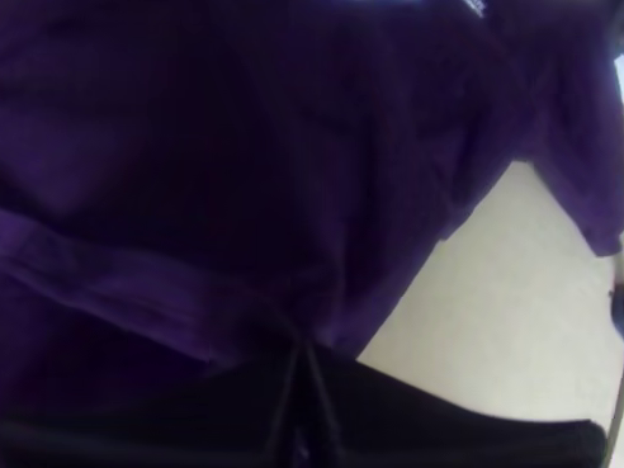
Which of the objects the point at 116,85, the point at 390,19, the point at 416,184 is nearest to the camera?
the point at 116,85

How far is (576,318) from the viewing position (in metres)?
0.276

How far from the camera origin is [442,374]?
8.47 inches

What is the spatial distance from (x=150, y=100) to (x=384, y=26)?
0.169 metres

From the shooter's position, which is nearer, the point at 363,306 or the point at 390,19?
the point at 363,306

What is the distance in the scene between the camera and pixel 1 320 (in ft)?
0.467

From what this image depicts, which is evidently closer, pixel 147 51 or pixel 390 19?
pixel 147 51

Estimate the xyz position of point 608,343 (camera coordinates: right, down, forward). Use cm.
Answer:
(24.0, 8.6, 28.7)

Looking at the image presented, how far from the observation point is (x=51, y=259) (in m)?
0.130

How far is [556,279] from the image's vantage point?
0.915 ft

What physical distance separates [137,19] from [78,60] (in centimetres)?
4.2

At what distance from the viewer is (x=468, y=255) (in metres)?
0.250

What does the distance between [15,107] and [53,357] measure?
0.105m

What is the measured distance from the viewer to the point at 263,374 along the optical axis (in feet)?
0.254

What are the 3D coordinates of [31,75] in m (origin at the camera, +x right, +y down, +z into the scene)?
(-0.127, -0.073, 0.160)

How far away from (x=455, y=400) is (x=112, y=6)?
0.906 ft

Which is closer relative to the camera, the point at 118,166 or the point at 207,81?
the point at 118,166

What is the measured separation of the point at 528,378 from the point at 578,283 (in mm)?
102

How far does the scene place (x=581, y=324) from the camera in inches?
10.92

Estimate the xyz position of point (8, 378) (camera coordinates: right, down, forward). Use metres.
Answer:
(-0.120, 0.057, 0.136)

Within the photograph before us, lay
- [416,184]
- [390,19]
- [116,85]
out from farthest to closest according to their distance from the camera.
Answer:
[390,19] → [416,184] → [116,85]

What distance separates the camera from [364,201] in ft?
0.659

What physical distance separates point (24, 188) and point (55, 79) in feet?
0.191
